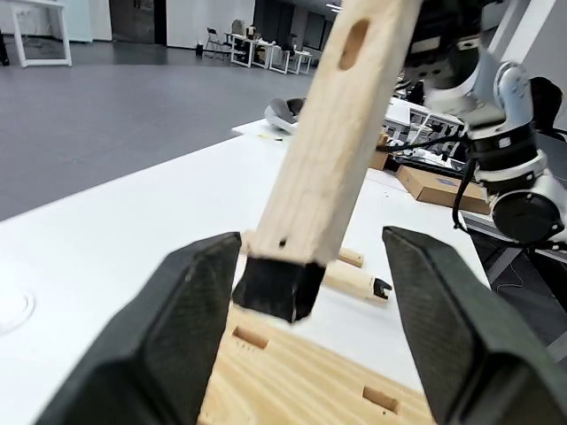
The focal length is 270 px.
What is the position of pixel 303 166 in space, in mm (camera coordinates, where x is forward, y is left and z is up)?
(116, -2, 26)

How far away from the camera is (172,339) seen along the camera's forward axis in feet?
0.18

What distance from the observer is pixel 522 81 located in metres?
0.27

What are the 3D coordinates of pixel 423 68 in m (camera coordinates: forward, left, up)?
(0.233, -0.106, 0.137)

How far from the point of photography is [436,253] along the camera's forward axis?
6.9 centimetres

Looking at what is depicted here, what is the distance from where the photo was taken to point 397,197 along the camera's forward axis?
0.76m

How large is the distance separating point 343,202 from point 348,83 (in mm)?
53

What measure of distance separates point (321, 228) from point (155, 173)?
0.56 metres

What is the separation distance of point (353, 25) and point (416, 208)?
676mm

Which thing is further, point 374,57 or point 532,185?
point 532,185

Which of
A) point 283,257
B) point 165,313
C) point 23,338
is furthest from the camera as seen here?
point 23,338

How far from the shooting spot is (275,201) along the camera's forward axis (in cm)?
11.7

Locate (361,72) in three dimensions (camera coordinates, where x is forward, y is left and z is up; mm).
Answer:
(116, -27, 67)

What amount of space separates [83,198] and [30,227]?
0.289 feet

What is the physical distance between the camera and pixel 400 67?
12.6 cm

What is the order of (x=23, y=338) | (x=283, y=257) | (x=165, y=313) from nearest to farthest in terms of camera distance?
(x=165, y=313)
(x=283, y=257)
(x=23, y=338)

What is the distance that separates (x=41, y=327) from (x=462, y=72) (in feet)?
1.55

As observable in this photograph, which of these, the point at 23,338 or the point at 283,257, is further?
the point at 23,338

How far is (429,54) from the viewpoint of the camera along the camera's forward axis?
219 mm

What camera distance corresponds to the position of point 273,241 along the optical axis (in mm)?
111

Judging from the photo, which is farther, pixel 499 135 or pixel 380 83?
pixel 499 135

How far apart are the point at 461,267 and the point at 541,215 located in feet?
1.06

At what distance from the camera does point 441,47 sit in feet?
0.70
